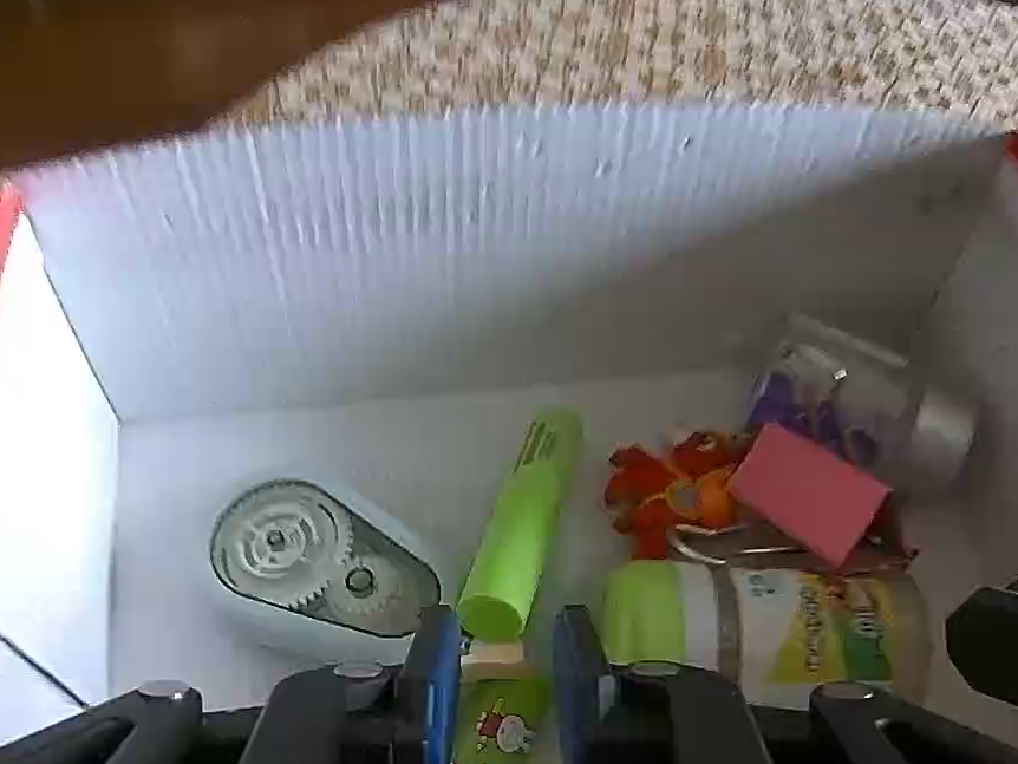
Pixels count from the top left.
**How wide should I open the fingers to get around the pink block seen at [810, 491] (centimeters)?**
Close to 2.6 centimeters.

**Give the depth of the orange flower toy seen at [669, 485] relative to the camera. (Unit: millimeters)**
254 millimeters from the camera.

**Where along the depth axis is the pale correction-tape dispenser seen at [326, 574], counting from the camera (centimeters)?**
It's roughly 22.6 centimeters from the lens.

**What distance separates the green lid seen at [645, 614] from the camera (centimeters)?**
Somewhere near 20.1 centimeters.

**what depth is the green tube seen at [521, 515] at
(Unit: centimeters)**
22.6 centimeters or so.

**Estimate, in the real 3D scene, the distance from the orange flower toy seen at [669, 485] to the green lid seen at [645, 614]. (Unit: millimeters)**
They're about 60 millimeters apart.

